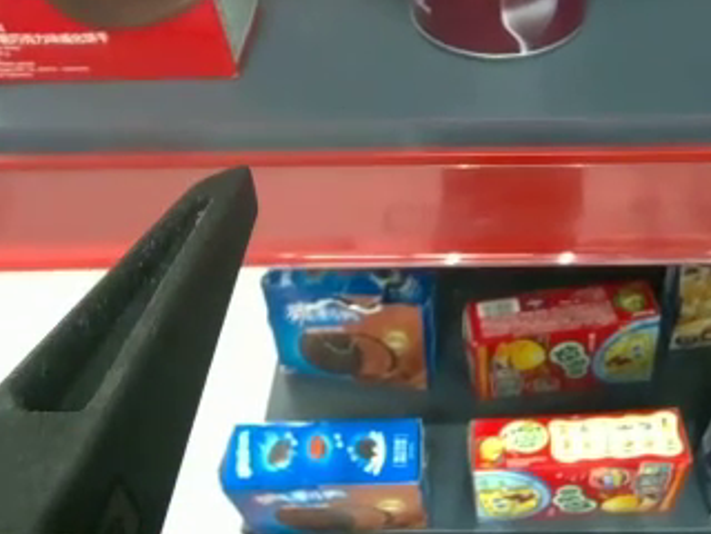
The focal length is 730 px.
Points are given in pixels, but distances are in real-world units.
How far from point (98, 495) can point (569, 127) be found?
183 millimetres

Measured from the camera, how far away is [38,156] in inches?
10.11

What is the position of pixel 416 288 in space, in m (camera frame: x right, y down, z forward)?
(0.048, 0.016, 0.552)

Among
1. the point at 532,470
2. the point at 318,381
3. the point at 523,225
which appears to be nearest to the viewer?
the point at 523,225

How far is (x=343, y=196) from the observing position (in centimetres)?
23.9

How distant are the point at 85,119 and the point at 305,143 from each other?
75mm

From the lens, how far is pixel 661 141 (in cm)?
21.9

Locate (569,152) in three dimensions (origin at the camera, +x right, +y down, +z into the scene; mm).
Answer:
(68, -36, 220)

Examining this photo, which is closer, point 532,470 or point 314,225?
point 314,225

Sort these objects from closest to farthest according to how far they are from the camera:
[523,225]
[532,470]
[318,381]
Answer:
1. [523,225]
2. [532,470]
3. [318,381]

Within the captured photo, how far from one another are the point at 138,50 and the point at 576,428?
370mm

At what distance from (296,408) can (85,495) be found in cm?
54.6

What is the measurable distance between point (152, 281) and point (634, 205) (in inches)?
6.59

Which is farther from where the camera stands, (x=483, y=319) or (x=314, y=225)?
(x=483, y=319)

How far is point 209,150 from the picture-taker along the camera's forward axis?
251mm

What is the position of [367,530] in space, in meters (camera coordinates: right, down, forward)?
(0.012, 0.194, 0.546)

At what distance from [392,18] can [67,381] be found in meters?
0.214

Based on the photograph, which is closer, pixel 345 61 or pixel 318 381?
pixel 345 61

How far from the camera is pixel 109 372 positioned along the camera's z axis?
90 millimetres

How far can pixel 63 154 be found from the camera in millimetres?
259

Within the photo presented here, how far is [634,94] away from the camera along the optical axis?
225 millimetres

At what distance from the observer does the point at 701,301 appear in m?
0.545

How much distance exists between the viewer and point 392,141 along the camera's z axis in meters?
0.236
